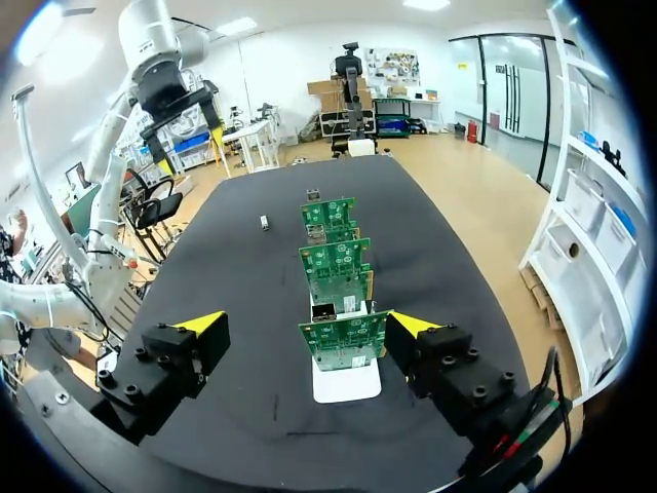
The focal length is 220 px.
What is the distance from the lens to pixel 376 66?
2.84 meters

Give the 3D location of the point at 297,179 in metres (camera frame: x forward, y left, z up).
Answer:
(0.669, 0.058, 0.193)

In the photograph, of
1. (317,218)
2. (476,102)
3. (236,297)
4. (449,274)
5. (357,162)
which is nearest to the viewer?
(317,218)

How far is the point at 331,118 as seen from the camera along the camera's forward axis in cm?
308.4

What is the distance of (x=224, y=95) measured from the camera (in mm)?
3030

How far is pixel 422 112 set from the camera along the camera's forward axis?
3307 mm

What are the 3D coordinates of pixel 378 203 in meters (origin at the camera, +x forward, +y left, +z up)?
(0.496, -0.149, 0.086)

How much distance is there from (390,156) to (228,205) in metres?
0.58

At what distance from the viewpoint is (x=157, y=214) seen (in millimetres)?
1401

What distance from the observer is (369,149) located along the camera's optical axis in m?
2.31

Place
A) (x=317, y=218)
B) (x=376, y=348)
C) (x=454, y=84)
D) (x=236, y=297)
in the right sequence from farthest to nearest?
(x=454, y=84), (x=236, y=297), (x=317, y=218), (x=376, y=348)

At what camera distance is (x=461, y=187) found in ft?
5.99

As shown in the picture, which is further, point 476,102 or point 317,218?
point 476,102

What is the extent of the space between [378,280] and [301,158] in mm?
2791

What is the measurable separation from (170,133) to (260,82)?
2.11m

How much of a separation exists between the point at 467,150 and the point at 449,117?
129.0cm

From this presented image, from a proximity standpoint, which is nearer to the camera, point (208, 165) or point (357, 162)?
point (357, 162)

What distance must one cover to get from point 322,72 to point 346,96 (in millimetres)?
1576

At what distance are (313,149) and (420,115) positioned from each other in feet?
7.65

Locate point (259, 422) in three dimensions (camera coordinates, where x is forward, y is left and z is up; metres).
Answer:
(0.183, 0.067, -0.217)

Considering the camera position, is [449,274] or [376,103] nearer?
[449,274]

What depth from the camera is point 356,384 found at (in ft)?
0.68

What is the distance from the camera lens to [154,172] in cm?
371.7
